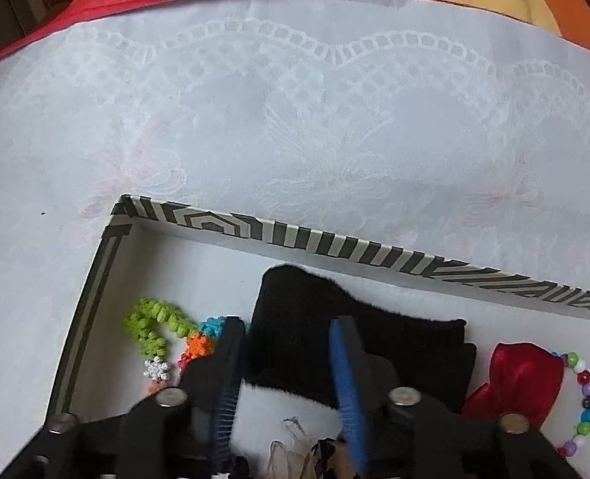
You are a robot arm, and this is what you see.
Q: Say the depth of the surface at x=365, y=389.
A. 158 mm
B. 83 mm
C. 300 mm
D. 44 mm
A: B
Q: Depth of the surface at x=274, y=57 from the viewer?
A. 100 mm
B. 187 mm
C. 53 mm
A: B
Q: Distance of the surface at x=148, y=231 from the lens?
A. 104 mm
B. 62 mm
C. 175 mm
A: C
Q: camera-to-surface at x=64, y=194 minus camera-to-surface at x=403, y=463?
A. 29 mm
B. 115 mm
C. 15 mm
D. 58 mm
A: B
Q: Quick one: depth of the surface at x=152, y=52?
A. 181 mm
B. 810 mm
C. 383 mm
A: A
